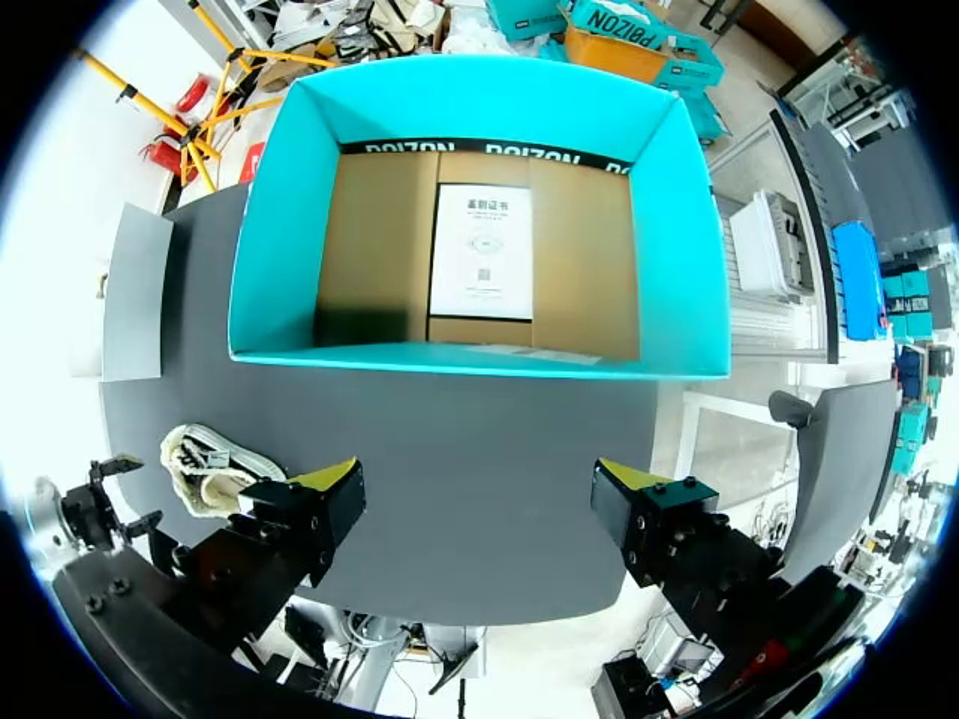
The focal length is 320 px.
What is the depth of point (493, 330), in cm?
34.6
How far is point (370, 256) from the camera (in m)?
0.343
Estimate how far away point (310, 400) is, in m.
0.347
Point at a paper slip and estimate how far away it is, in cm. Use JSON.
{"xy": [483, 252], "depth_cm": 34.6}
